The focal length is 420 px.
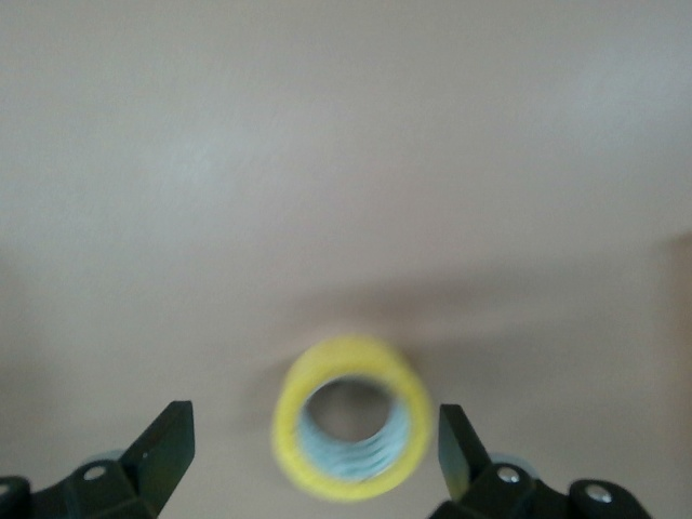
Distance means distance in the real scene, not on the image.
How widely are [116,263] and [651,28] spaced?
46.0cm

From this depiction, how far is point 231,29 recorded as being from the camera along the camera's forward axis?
0.32m

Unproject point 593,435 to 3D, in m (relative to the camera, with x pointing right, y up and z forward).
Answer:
(0.209, -0.149, 0.354)

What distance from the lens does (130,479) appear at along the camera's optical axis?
11.1 centimetres

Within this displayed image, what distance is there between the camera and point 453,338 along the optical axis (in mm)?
342

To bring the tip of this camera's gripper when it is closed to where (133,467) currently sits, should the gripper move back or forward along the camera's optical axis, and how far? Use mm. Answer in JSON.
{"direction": "back", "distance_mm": 51}

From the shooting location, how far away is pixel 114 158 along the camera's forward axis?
319 millimetres

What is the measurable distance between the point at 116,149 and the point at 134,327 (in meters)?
0.14

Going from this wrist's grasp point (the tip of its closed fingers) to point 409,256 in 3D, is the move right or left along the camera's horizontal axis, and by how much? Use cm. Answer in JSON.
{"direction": "right", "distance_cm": 5.9}

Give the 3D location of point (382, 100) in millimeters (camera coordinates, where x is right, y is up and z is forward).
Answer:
(26, 125, 324)

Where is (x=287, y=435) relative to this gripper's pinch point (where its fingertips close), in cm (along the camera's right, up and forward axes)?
(-3.2, -6.1, 12.7)

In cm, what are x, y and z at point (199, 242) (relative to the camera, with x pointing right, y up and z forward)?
(-11.7, 1.5, 32.8)

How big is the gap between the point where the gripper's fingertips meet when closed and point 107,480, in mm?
78

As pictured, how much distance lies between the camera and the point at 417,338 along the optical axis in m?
0.34

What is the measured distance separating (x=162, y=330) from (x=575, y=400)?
347mm

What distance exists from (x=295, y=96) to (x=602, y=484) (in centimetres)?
30.4

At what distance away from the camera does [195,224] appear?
0.33 m

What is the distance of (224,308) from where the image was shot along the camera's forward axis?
33.3cm

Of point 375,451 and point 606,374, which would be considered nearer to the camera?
point 375,451

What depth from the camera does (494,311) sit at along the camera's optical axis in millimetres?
342

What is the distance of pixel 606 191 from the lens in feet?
1.11

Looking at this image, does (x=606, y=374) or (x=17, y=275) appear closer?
(x=17, y=275)

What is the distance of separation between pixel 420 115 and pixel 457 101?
0.03m

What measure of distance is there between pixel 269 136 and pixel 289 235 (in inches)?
3.05
